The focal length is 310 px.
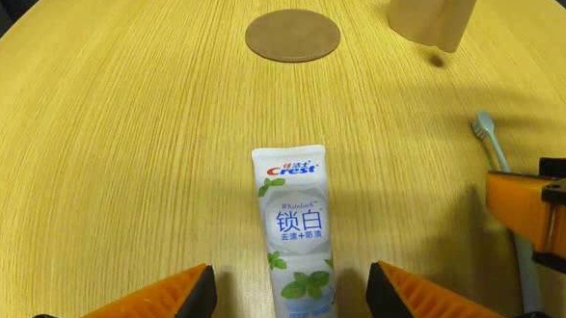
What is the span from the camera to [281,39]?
245 mm

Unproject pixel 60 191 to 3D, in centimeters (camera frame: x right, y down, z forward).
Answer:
(-15.7, 2.8, 17.2)

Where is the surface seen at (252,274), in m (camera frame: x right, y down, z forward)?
(-0.017, 0.069, 0.151)

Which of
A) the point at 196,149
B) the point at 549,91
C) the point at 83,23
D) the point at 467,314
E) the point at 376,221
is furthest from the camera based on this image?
the point at 83,23

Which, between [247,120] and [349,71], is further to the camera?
[349,71]

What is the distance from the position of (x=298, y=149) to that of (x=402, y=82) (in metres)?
0.115

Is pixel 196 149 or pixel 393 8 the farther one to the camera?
pixel 393 8

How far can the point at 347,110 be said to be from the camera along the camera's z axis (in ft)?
0.673

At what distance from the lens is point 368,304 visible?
0.135 meters

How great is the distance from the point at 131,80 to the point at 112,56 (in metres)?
0.056

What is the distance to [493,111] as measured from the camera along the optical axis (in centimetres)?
20.5

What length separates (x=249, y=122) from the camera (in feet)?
0.659

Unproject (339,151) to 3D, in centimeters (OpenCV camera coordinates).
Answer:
(3.6, -0.5, 18.8)

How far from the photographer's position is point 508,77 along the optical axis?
227 millimetres

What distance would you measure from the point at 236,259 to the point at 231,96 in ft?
0.416

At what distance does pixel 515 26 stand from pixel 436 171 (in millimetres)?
312

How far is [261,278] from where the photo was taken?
0.150 m

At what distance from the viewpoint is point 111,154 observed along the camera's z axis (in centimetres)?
18.9

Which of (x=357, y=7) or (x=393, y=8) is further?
(x=357, y=7)

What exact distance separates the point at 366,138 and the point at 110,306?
179 mm

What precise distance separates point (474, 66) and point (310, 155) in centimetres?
20.0

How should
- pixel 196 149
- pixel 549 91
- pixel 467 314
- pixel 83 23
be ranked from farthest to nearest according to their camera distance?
pixel 83 23 → pixel 549 91 → pixel 196 149 → pixel 467 314

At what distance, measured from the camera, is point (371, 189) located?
0.175m
